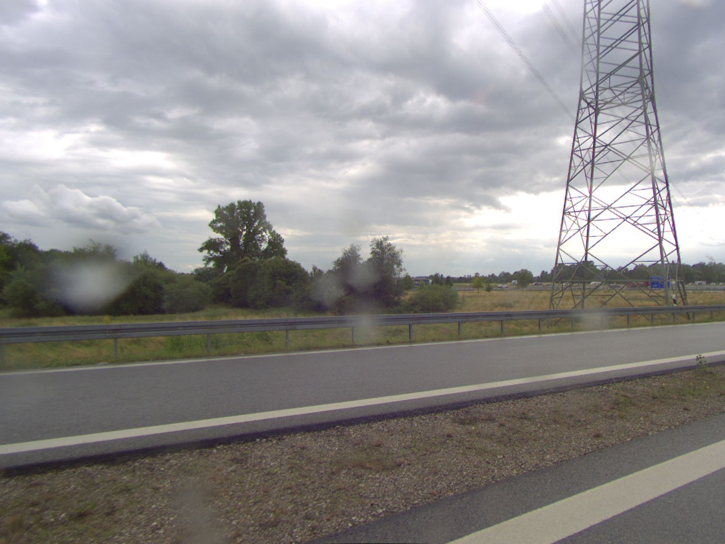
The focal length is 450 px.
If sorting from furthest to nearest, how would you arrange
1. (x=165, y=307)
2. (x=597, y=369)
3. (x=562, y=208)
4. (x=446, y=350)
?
1. (x=165, y=307)
2. (x=562, y=208)
3. (x=446, y=350)
4. (x=597, y=369)

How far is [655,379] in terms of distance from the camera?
658cm

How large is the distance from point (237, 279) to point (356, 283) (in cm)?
2567

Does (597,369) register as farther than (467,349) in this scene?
No

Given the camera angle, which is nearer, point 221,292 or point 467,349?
point 467,349

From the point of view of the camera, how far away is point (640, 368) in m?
7.65

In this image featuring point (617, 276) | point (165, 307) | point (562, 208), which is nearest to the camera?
point (617, 276)

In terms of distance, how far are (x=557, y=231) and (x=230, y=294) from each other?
5325cm

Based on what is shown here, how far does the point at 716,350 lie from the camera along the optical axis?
979cm

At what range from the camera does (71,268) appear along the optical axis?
6447 centimetres

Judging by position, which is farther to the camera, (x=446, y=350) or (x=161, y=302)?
(x=161, y=302)

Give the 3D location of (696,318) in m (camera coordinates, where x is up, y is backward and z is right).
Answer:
(-2.17, -21.24, 16.32)

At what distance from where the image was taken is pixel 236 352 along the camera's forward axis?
1061 centimetres

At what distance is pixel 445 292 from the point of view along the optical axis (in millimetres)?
56481

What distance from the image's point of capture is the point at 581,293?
40.7 m

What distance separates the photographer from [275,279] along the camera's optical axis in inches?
2673

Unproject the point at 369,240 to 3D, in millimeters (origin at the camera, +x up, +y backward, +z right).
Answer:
(4119, -61192, 908)

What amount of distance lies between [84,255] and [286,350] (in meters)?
75.2

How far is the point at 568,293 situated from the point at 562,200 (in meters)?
8.82

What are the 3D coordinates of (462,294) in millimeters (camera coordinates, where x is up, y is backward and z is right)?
(-2882, -59151, 13360)

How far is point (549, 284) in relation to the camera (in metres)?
42.8

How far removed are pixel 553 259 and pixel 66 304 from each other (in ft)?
216

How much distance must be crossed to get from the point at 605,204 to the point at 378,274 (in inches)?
1141
